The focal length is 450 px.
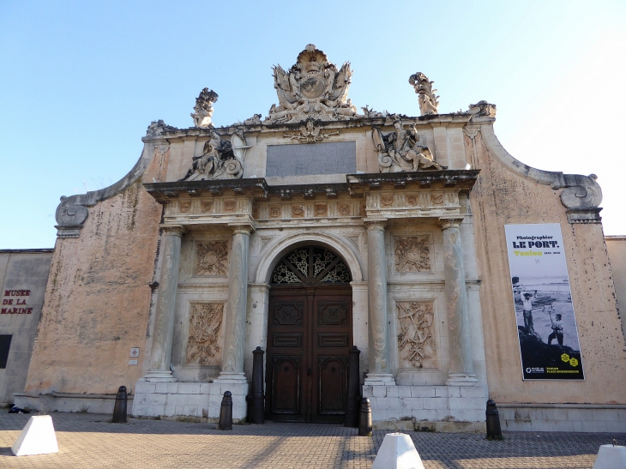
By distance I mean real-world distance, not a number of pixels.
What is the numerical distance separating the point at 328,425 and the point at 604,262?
810cm

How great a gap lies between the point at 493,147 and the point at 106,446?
11.9m

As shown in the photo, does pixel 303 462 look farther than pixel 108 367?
No

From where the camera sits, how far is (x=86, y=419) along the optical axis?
1053cm

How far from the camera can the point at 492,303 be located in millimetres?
11422

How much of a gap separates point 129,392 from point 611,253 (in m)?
13.8

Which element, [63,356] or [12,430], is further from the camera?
[63,356]

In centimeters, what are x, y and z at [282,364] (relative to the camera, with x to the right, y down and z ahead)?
(-81, 349, 1191)

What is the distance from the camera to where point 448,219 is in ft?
38.0

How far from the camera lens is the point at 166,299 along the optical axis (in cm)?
1181

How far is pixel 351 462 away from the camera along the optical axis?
20.7 feet

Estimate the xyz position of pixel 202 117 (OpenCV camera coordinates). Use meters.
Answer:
(-3.61, -3.82, 14.59)

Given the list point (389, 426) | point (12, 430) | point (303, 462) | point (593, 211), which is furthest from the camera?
point (593, 211)

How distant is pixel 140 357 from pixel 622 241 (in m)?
13.8

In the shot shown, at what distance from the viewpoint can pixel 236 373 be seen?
11.0 metres

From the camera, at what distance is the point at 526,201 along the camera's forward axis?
12.2m

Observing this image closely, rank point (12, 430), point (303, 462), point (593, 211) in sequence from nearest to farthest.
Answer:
point (303, 462) → point (12, 430) → point (593, 211)

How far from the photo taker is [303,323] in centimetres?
1219

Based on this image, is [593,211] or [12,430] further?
[593,211]

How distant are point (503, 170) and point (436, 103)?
2.95 meters

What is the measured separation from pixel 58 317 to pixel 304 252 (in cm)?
727

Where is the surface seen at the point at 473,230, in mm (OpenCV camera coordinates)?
(4358, -116, 12062)

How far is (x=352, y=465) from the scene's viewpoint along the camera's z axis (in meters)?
6.06
